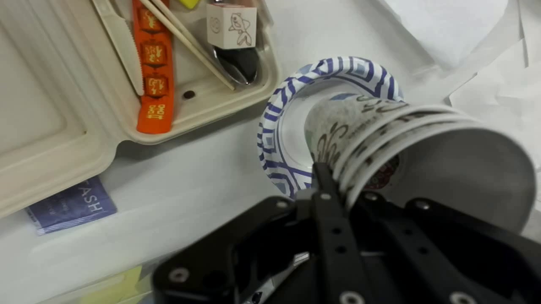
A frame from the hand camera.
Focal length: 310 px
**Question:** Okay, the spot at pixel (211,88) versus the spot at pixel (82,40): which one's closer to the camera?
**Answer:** The spot at pixel (82,40) is closer to the camera.

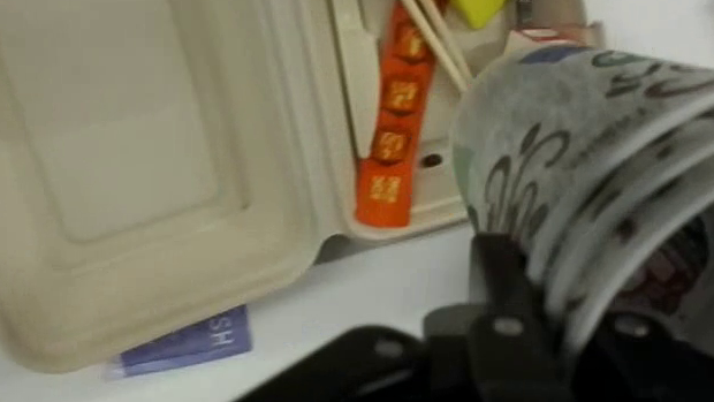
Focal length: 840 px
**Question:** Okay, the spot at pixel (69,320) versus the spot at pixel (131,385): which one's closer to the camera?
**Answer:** The spot at pixel (69,320) is closer to the camera.

